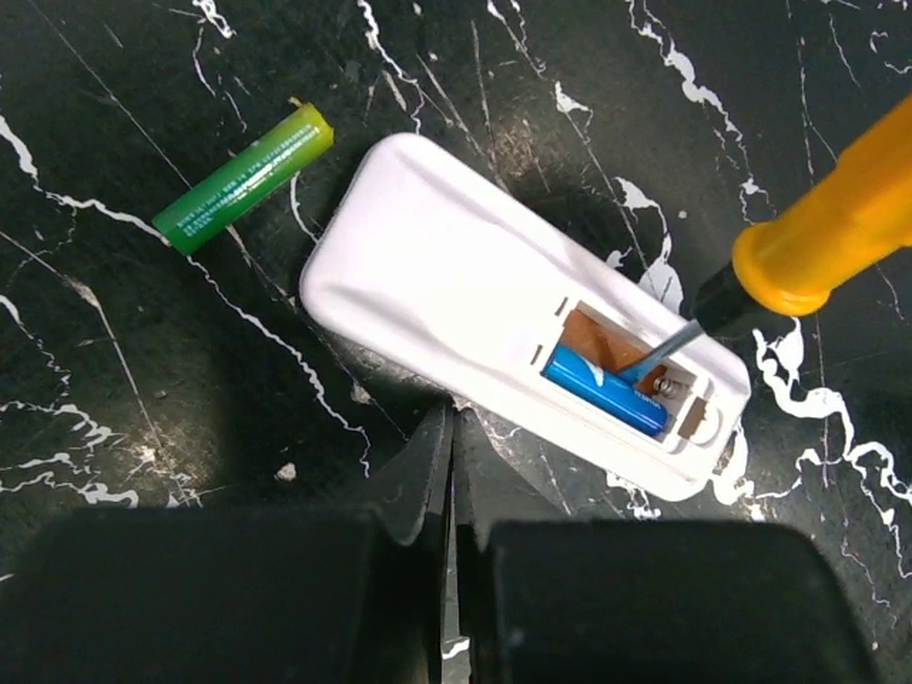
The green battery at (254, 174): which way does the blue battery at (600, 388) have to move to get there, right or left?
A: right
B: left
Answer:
B
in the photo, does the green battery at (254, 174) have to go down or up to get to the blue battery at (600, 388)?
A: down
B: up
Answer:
A
